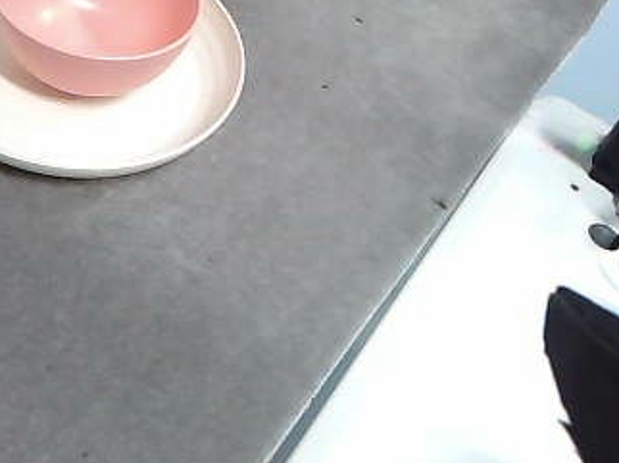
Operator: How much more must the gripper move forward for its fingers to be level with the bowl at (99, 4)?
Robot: 0.431 m
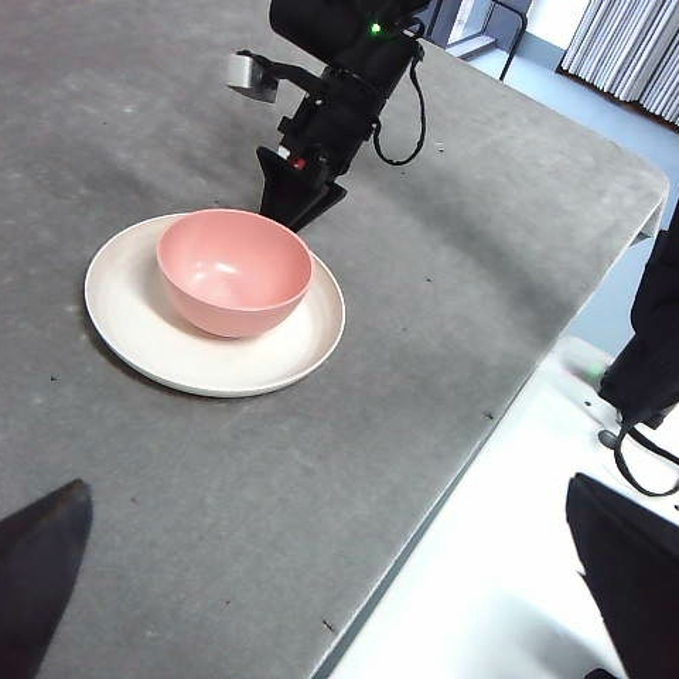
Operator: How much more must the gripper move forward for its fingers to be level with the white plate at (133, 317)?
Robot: 0.367 m
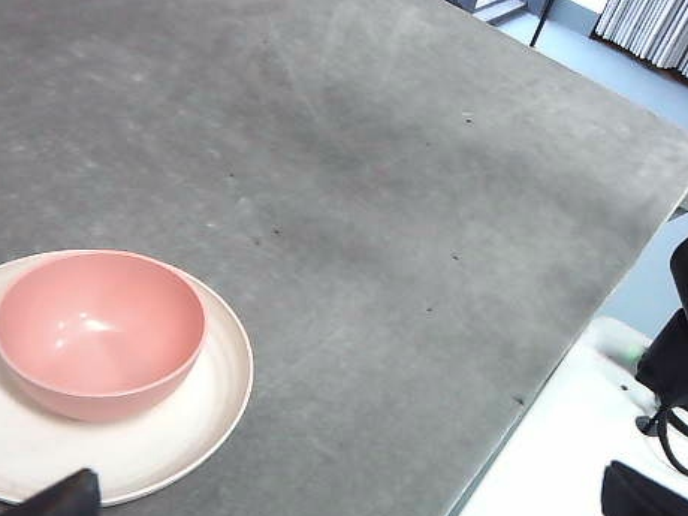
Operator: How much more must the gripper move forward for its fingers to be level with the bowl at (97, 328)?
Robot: 0.333 m
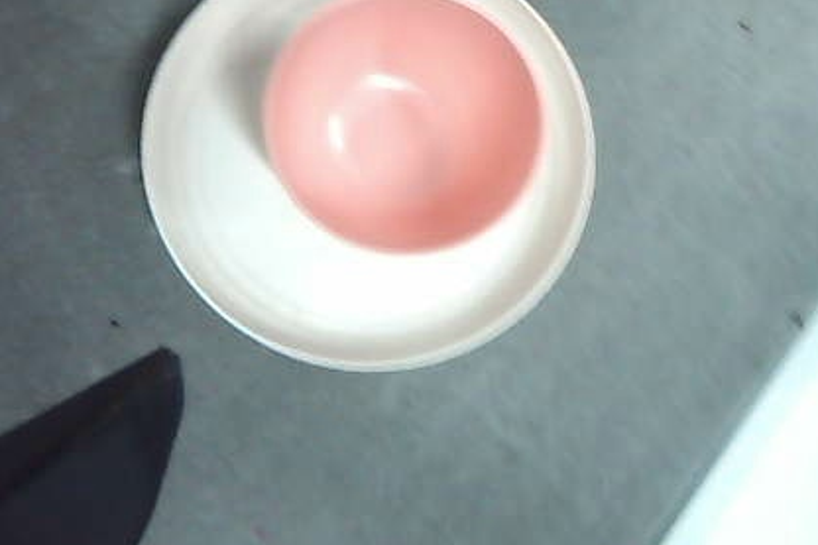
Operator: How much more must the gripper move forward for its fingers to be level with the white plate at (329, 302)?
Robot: 0.255 m
